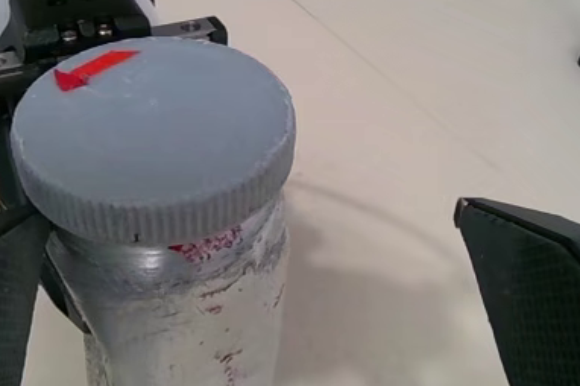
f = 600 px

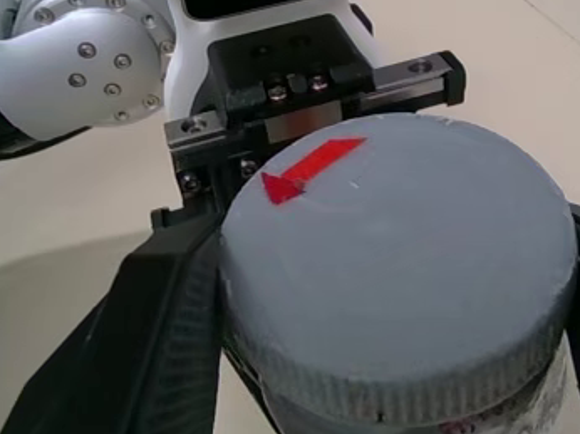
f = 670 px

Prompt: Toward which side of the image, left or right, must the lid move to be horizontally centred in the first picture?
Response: right

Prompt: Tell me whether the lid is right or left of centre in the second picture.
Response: right

